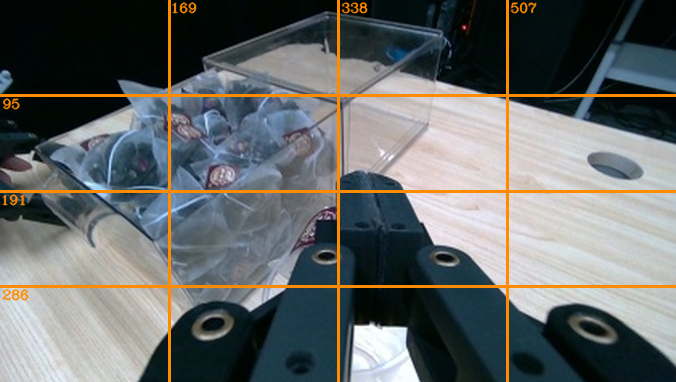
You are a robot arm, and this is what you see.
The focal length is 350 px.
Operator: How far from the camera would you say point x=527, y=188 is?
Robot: ~340 mm
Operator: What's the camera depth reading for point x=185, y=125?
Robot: ~238 mm
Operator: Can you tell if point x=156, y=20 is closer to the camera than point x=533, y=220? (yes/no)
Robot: no
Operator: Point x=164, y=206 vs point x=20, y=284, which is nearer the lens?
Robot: point x=164, y=206
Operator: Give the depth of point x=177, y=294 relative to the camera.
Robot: ~255 mm
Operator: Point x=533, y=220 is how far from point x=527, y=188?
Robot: ~45 mm
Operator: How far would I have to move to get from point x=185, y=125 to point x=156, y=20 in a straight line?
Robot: ~1078 mm
